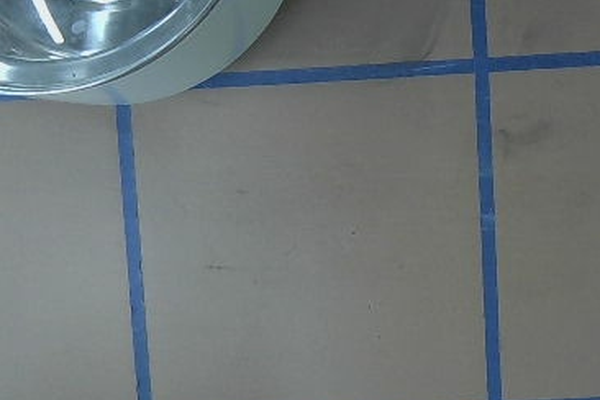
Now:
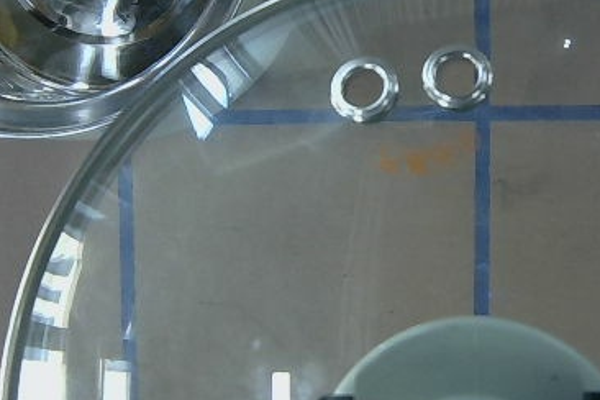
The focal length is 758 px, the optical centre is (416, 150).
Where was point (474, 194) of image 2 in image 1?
[477, 145]
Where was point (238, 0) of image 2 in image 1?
out of view
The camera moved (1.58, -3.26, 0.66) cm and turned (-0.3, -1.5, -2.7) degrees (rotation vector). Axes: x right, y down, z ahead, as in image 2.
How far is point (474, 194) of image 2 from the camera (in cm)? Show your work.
In image 1: (477, 145)
Lens distortion: small
Without the rotation = (477, 145) rotated by (0.3, 1.5, 2.7) degrees = (497, 144)
Disparity in y = 144 - 194 = -50 px
Pixels from centre = 144 - 150 = -6 px
Depth = (focal length * move down - pixels from centre * move ahead) / disparity = (758 * (-3.26) - (-6) * 0.66) / (-50) = (-2471.08 - (-3.96)) / (-50) = -2467.12 / (-50) = 49.3 cm
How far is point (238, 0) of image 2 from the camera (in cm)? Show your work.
In image 1: out of view, so can't triangulate
Estimated depth ≈ 37.1 cm
